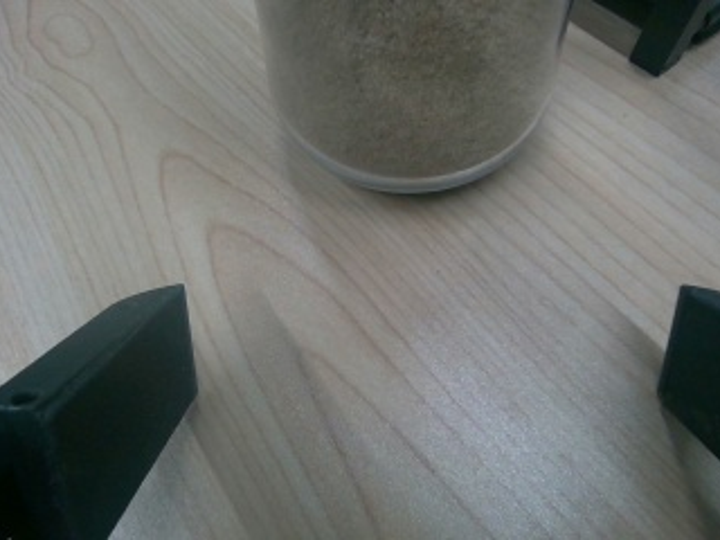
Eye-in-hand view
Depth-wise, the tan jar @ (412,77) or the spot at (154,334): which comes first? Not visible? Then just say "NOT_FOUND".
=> The spot at (154,334)
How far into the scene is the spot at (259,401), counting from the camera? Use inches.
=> 4.7 inches
